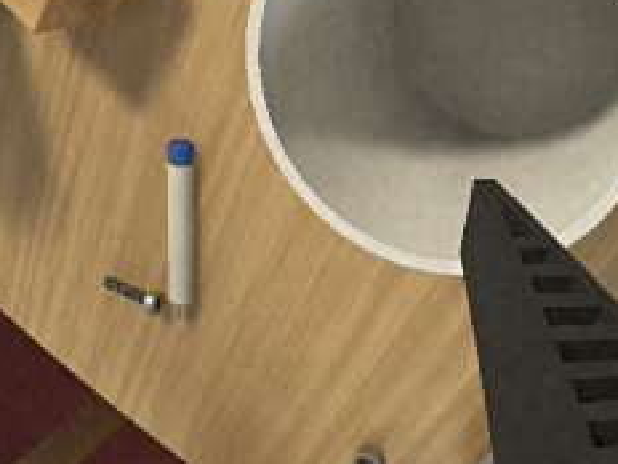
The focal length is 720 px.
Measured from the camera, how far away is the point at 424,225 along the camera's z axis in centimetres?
16.0

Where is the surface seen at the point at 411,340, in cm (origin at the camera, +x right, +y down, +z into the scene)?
(3.9, 4.1, 27.0)

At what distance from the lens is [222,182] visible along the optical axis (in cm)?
27.9

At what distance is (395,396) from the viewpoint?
0.284 meters

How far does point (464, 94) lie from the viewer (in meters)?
0.219

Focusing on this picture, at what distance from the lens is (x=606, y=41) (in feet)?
0.633

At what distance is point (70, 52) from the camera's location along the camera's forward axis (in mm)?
287

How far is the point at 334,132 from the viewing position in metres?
0.170

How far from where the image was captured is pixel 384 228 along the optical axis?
0.510 feet

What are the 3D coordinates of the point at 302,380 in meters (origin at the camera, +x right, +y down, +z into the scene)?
(-0.003, 0.063, 0.302)
